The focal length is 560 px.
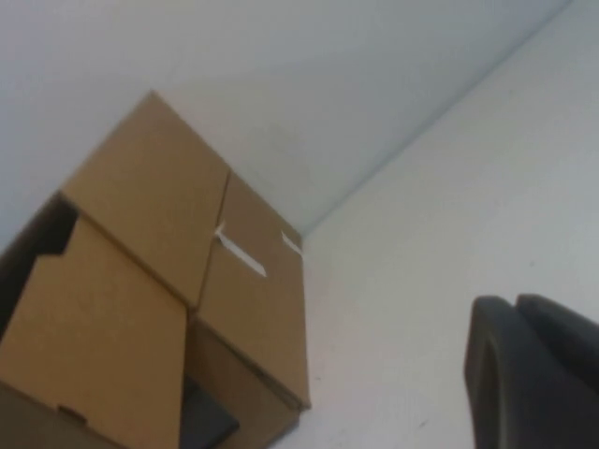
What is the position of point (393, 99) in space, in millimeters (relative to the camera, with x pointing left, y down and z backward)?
(-125, -162, -696)

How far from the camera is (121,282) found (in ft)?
1.322

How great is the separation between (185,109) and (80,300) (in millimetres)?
371

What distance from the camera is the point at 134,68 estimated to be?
0.647 metres

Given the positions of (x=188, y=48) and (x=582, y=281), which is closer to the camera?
(x=582, y=281)

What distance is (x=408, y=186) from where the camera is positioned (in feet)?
2.125

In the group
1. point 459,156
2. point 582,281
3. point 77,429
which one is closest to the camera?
point 77,429

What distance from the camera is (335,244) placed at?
689mm

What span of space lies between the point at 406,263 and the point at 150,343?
0.260m

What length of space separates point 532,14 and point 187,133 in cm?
42.5

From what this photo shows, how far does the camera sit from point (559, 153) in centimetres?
47.8

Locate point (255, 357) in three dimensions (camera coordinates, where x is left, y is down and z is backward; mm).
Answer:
(30, 105, -467)

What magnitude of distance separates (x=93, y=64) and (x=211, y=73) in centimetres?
13.2

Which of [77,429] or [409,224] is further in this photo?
[409,224]

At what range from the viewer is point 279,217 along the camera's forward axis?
74.8 centimetres

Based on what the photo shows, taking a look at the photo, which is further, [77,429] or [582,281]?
[582,281]

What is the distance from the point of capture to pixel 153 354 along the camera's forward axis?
382 mm

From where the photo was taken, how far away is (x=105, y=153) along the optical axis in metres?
0.490

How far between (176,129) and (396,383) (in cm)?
38.5

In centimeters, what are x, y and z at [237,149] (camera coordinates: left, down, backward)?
(6.8, -10.2, -70.7)

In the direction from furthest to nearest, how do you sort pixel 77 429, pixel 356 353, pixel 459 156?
pixel 459 156
pixel 356 353
pixel 77 429

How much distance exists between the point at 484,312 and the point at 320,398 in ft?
1.348

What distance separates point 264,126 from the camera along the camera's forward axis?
2.283ft
